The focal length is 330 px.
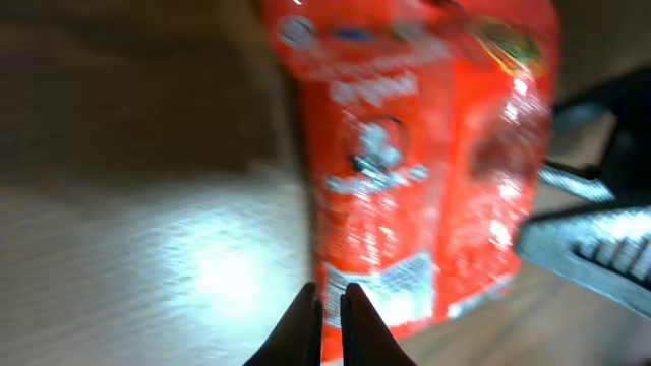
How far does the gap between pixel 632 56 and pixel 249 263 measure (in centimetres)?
23.6

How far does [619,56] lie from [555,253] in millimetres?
153

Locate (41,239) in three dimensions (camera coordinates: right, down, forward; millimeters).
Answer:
(-89, 17, 101)

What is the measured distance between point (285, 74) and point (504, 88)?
7.9 centimetres

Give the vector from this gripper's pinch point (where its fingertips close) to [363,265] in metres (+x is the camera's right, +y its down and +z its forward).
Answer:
(0.014, -0.003, 0.027)

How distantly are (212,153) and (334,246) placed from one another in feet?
0.177

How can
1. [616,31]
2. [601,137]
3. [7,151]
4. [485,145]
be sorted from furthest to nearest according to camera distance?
1. [601,137]
2. [616,31]
3. [485,145]
4. [7,151]

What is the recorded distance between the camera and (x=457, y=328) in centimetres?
20.5

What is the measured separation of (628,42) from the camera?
18.1 cm

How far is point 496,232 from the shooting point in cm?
14.5

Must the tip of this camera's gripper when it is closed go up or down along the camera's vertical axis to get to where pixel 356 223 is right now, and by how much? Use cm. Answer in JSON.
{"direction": "up", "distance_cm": 2.0}

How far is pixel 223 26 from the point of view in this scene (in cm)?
10.2

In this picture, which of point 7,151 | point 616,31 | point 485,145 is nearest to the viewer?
point 7,151

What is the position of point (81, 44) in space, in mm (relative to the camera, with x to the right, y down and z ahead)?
(-68, -38, 90)

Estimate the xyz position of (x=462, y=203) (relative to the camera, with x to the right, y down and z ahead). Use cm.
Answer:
(5.3, 0.8, 13.1)

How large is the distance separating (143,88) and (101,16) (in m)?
0.021

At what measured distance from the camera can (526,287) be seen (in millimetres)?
221

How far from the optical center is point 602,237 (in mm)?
95

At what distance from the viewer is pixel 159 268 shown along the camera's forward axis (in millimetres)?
118

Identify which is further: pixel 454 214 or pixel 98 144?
pixel 454 214

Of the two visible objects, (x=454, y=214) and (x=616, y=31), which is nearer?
(x=454, y=214)

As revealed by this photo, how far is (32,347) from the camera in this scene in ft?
0.361

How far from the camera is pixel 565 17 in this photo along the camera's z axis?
0.157 metres

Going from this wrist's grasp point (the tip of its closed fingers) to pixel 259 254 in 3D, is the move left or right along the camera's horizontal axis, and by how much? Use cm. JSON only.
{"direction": "left", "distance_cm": 2.6}

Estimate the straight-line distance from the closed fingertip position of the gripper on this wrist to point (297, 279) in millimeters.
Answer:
51

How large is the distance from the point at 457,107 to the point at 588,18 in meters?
0.113
